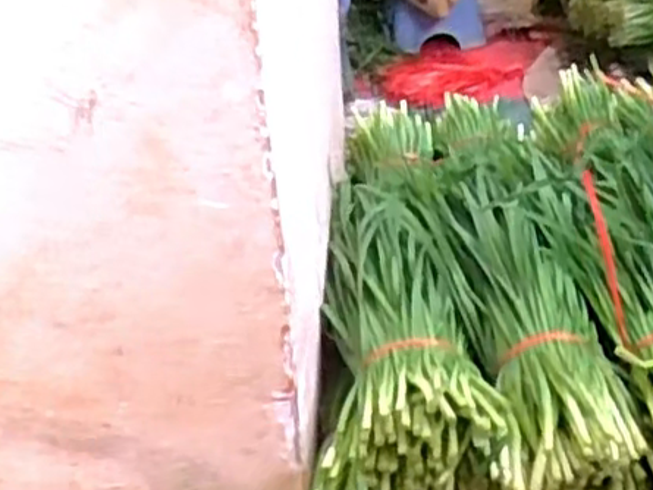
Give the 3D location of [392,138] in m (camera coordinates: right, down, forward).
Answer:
(0.087, -0.140, 1.227)

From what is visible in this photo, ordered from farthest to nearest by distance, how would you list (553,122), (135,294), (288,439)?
(553,122) > (288,439) > (135,294)

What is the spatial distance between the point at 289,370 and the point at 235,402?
0.05 m

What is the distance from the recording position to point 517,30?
6.959 feet

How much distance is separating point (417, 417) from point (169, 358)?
180 millimetres

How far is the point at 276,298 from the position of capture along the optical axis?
0.65 metres

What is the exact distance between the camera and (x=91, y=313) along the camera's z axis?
2.153ft

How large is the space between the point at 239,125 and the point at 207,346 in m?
0.18

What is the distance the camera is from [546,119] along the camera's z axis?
118.9 cm

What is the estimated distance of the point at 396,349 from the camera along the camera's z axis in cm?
76.1

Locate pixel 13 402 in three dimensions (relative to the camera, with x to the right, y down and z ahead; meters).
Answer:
(-0.224, 0.114, 0.709)

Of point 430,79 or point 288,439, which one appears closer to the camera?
point 288,439

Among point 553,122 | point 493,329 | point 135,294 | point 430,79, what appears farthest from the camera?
point 430,79

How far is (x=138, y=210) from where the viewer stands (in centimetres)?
61.4

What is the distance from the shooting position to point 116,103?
0.57 metres

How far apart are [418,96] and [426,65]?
0.490 feet

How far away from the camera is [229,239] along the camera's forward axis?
614 mm

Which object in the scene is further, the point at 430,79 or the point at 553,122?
the point at 430,79

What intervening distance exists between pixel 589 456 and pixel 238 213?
300 millimetres

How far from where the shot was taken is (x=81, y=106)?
1.881 feet

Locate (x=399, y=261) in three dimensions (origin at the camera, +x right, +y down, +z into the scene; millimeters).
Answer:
(71, 16, 902)

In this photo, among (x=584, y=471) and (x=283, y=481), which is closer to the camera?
(x=584, y=471)

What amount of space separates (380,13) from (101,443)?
1.45 meters
